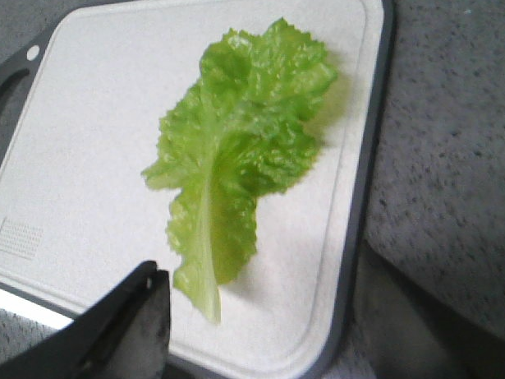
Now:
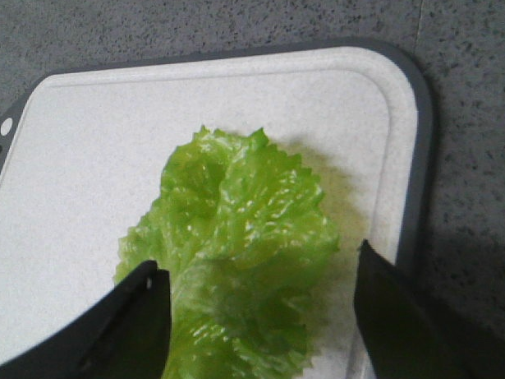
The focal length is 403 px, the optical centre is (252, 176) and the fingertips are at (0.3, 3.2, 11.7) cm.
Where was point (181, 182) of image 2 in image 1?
[217, 65]
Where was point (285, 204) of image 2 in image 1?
[300, 62]
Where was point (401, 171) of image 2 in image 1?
[373, 47]
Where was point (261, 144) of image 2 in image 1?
[282, 26]
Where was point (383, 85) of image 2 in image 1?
out of view
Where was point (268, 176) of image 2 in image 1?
[288, 46]
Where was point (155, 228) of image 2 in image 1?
[192, 104]
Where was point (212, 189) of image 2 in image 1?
[237, 73]
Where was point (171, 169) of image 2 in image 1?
[207, 57]
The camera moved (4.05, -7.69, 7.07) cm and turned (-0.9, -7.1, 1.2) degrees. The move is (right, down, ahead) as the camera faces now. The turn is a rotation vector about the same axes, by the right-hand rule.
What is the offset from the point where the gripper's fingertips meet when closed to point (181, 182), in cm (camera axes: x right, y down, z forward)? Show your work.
In image 1: (217, 65)
Lens distortion: small
With the camera's turn undone = (217, 65) rotated by (0.9, 7.1, -1.2) degrees = (265, 59)
Shift in y = 59 - 182 = -123 px
Pixels from centre = 59 - 176 = -117 px
Depth = (focal length * move down - pixels from centre * move ahead) / shift = (403 * (-7.69) - (-117) * 7.07) / (-123) = (-3099.07 - (-827.19)) / (-123) = -2271.88 / (-123) = 18.5 cm
Right of the camera = (x - centre x) * depth / focal length = (181 - 252) * 18.5 / 403 = -3.3 cm
Down from the camera = (y - centre y) * depth / focal length = (182 - 176) * 18.5 / 403 = 0.3 cm
From the fingertips = (right, down, depth) - fingertips = (-3.3, 0.3, 18.5) - (0.3, 3.2, 11.7) = (-3.6, -2.9, 6.8) cm
Between the fingers? no
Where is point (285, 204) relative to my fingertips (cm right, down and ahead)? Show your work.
In image 1: (300, 62)
Lens distortion: small
With the camera's turn undone = (300, 62) rotated by (0.9, 7.1, -1.2) degrees = (349, 51)
Shift in y = 51 - 204 = -153 px
Pixels from centre = 51 - 176 = -125 px
Depth = (focal length * move down - pixels from centre * move ahead) / shift = (403 * (-7.69) - (-125) * 7.07) / (-153) = (-3099.07 - (-883.75)) / (-153) = -2215.32 / (-153) = 14.5 cm
Right of the camera = (x - centre x) * depth / focal length = (285 - 252) * 14.5 / 403 = 1.2 cm
Down from the camera = (y - centre y) * depth / focal length = (204 - 176) * 14.5 / 403 = 1.0 cm
From the fingertips = (right, down, depth) - fingertips = (1.2, 1.0, 14.5) - (0.3, 3.2, 11.7) = (0.9, -2.2, 2.8) cm
Between the fingers? no
